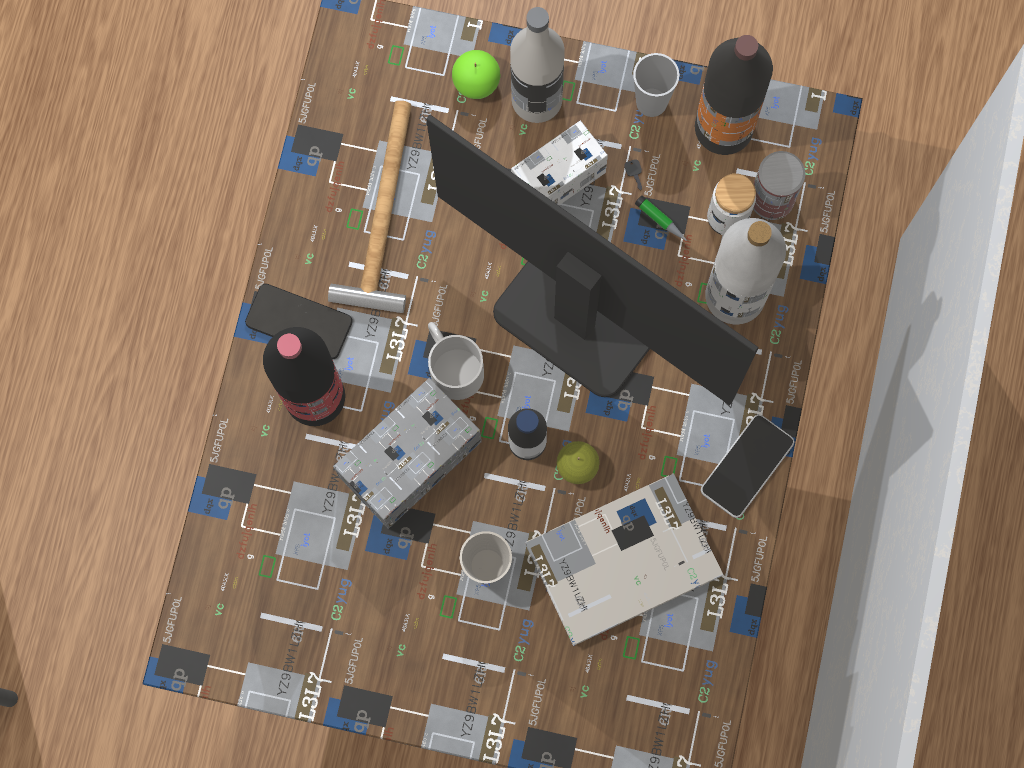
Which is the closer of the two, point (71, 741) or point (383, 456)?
point (383, 456)

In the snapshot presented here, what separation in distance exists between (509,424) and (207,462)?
448 millimetres

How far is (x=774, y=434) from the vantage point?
2776 mm

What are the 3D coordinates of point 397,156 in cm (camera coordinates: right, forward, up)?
(-16.8, 285.7, 33.4)

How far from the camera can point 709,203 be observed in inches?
112.62

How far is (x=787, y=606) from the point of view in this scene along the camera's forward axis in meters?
3.356

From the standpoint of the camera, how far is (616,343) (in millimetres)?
2805

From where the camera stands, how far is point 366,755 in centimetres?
330.7

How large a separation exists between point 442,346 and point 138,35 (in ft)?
3.869

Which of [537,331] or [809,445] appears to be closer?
[537,331]

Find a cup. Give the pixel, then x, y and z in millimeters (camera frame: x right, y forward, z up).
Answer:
(485, 557), at (-37, 2745, -245)

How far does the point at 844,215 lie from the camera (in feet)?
11.513

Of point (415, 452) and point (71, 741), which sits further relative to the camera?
point (71, 741)

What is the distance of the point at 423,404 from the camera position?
8.884 ft

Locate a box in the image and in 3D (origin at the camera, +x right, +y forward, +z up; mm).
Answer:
(408,453), at (-143, 2693, -96)

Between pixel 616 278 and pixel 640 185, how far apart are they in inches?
15.11

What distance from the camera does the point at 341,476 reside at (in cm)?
270.9

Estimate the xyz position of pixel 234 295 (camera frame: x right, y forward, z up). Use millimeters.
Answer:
(-498, 3487, 159)

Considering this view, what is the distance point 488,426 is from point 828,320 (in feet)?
3.017
